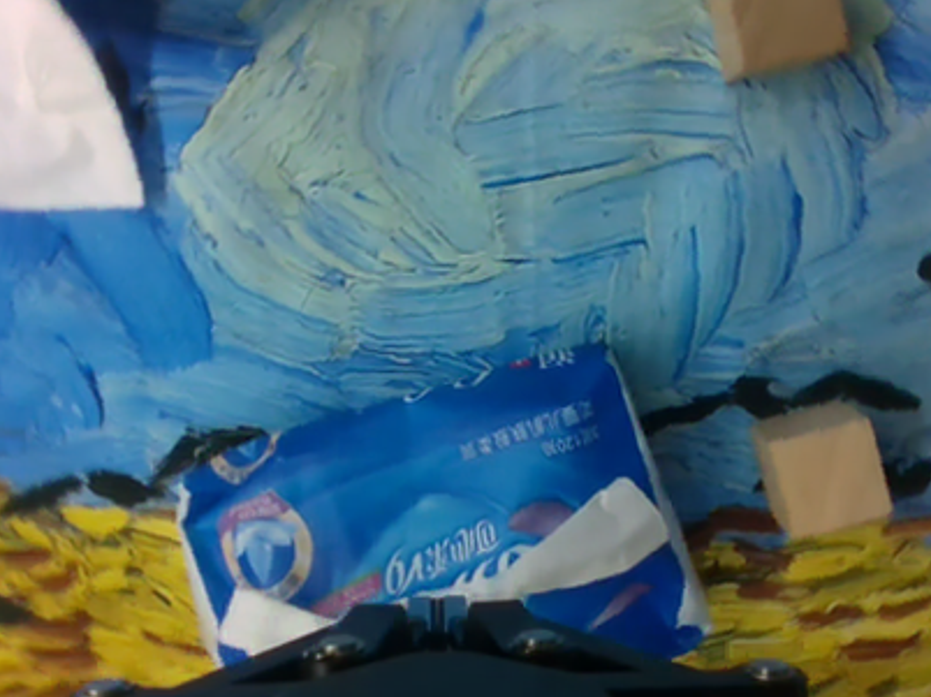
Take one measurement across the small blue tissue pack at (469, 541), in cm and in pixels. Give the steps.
Physical size ~ 13.9 cm
Edge pixels: (201, 614), (661, 490)
Size in the image = sqrt((661 - 201)**2 + (614 - 490)**2) = 476 px
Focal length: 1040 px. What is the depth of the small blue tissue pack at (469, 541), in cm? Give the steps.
Distance = focal length * physical size / size in the image = 1040 * 13.9 / 476 = 30.4 cm
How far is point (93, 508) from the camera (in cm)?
34.8
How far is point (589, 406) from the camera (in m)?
0.292
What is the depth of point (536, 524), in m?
0.287
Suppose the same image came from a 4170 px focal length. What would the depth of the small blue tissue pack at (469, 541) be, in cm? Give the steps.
Distance = focal length * physical size / size in the image = 4170 * 13.9 / 476 = 121.8 cm
